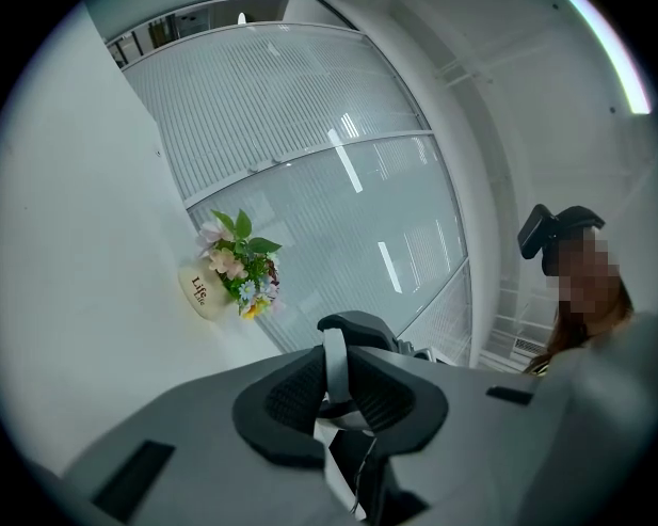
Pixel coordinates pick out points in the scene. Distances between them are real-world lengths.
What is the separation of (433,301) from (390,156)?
3.197 ft

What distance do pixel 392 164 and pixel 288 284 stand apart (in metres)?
0.817

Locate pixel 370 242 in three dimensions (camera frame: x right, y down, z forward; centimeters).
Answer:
(19.7, -9.7, 74.4)

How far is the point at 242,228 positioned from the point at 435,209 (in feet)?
3.736

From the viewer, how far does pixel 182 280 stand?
9.53 inches

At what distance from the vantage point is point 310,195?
61.7 centimetres

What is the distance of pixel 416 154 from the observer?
0.841m

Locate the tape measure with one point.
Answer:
(332, 376)

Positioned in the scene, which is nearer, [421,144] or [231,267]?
[231,267]

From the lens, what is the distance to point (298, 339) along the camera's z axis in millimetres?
645

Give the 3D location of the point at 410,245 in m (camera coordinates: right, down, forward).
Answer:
(0.460, -0.099, 0.854)

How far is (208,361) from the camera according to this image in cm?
19.8

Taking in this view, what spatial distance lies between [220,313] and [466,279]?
1777 millimetres

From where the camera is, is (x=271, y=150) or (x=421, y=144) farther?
(x=421, y=144)

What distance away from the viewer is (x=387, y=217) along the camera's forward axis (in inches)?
30.44

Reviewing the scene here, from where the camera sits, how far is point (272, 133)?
1.740 ft

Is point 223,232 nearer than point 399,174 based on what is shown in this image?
Yes

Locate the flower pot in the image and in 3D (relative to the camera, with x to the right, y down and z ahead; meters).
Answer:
(202, 292), at (-0.236, 0.055, 0.251)

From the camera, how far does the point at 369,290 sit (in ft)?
2.511
